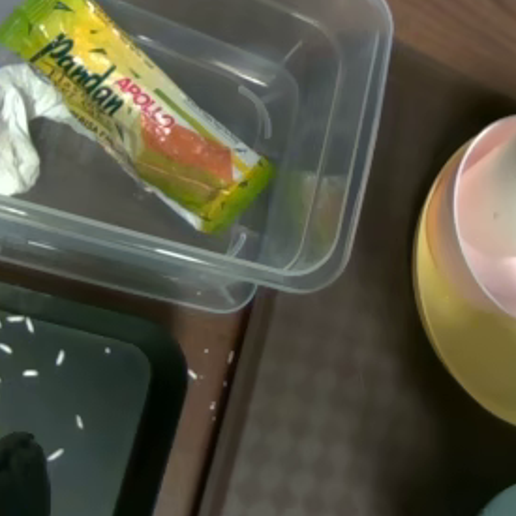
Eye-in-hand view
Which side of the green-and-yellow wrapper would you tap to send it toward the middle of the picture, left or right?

Left.

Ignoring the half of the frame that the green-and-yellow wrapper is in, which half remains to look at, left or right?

Right.

